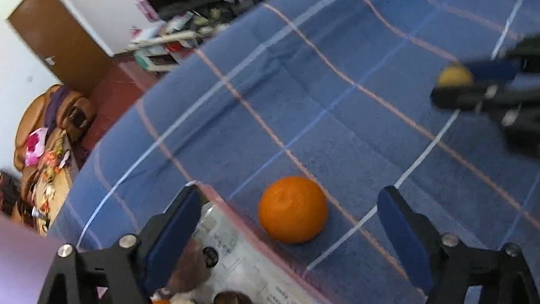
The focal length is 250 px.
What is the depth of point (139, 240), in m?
0.07
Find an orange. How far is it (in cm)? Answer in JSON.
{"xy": [294, 212], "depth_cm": 14.8}
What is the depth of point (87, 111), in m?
2.21
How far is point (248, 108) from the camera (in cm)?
23.3
